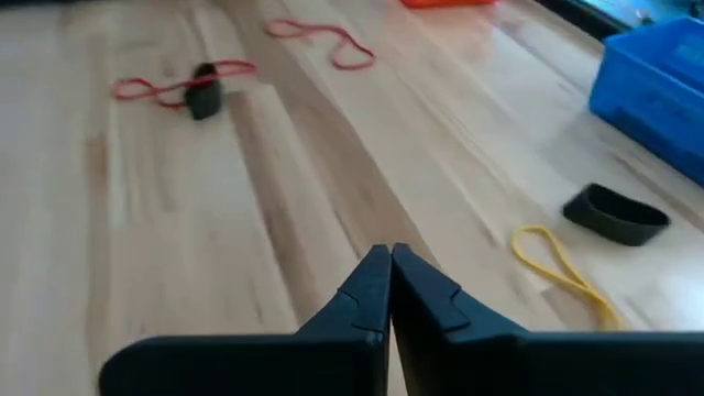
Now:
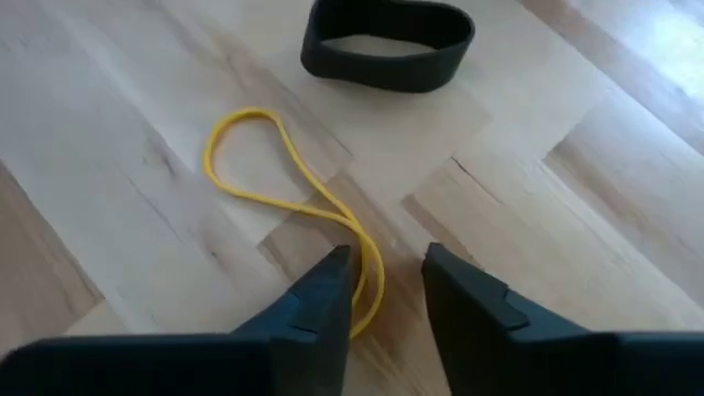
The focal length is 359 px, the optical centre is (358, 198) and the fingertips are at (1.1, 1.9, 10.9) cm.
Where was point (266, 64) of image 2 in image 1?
[541, 208]
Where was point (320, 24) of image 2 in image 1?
[586, 197]
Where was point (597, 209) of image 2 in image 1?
out of view
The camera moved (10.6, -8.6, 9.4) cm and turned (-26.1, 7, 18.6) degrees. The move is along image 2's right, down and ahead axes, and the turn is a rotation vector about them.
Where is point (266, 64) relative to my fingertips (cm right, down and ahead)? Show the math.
Match in image 1: (541, 208)
Lens distortion: small
Without the rotation = (541, 208) rotated by (26.1, -7, -18.6) degrees = (474, -18)
Shift in x = 474 - 266 = 208 px
Pixels from centre = 474 - 358 = 116 px
Depth = (focal length × move right - pixels from centre × move ahead) / shift = (359 × 10.6 - 116 × 9.4) / 208 = (3805.4 - 1090.4) / 208 = 2715 / 208 = 13.1 cm
Right of the camera = (x - centre x) × depth / focal length = (266 - 358) × 13.1 / 359 = -3.4 cm
Down from the camera = (y - centre y) × depth / focal length = (64 - 198) × 13.1 / 359 = -4.9 cm
From the fingertips = (right, down, depth) - fingertips = (-3.4, -4.9, 13.1) - (1.1, 1.9, 10.9) = (-4.5, -6.8, 2.2) cm
If I closed now, would that point be between the fingertips? no
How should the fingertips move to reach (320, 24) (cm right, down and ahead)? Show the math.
Match in image 1: (586, 197)
Lens distortion: small
Without the rotation = (586, 197) rotated by (26.1, -7, -18.6) degrees = (518, -47)
Shift in x = 518 - 320 = 198 px
Pixels from centre = 518 - 358 = 160 px
Depth = (focal length × move right - pixels from centre × move ahead) / shift = (359 × 10.6 - 160 × 9.4) / 198 = (3805.4 - 1504) / 198 = 2301.4 / 198 = 11.6 cm
Right of the camera = (x - centre x) × depth / focal length = (320 - 358) × 11.6 / 359 = -1.2 cm
Down from the camera = (y - centre y) × depth / focal length = (24 - 198) × 11.6 / 359 = -5.6 cm
From the fingertips = (right, down, depth) - fingertips = (-1.2, -5.6, 11.6) - (1.1, 1.9, 10.9) = (-2.3, -7.5, 0.7) cm
If I closed now, would that point be between the fingertips? no
